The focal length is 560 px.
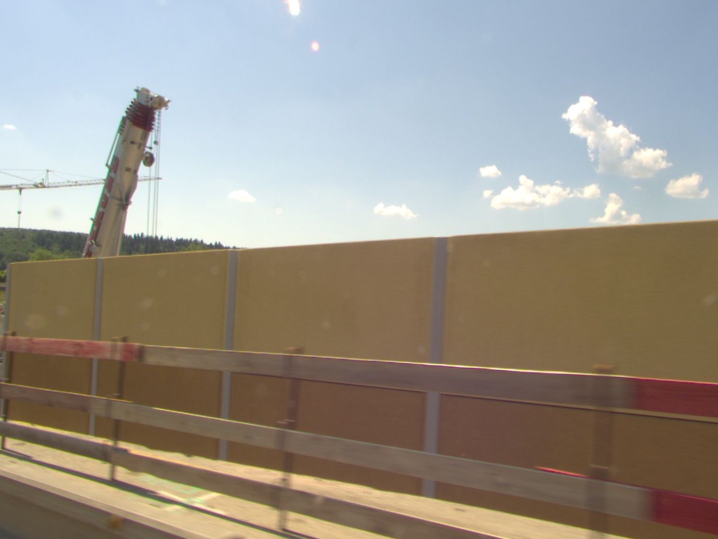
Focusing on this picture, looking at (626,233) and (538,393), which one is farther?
(538,393)

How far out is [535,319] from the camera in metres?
8.17

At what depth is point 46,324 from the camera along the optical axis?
16.7m

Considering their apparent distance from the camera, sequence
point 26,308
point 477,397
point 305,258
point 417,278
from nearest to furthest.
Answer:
point 477,397
point 417,278
point 305,258
point 26,308

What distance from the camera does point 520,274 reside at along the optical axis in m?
8.32

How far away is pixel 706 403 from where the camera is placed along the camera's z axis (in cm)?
674

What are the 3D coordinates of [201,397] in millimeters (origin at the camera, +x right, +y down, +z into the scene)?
(-3423, 2708, 12535)

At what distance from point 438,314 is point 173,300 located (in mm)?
6935

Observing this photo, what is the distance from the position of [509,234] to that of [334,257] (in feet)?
11.3

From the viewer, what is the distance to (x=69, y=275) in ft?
52.9

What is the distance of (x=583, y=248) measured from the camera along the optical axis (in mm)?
7801

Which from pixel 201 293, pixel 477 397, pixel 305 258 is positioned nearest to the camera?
pixel 477 397

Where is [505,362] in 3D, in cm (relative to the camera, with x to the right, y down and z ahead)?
(225, 136, 838)

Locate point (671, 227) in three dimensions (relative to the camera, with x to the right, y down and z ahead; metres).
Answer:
(4.11, -0.54, 7.15)

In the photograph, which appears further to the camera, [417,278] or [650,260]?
[417,278]

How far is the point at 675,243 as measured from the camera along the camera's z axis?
23.3ft

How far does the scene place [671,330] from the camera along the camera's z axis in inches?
278

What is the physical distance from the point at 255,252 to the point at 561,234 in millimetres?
6341

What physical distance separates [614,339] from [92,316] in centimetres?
1309

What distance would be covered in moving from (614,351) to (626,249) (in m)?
1.35

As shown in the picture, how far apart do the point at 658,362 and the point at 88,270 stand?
14.0m

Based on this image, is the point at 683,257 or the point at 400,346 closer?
the point at 683,257

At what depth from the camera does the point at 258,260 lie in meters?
11.8
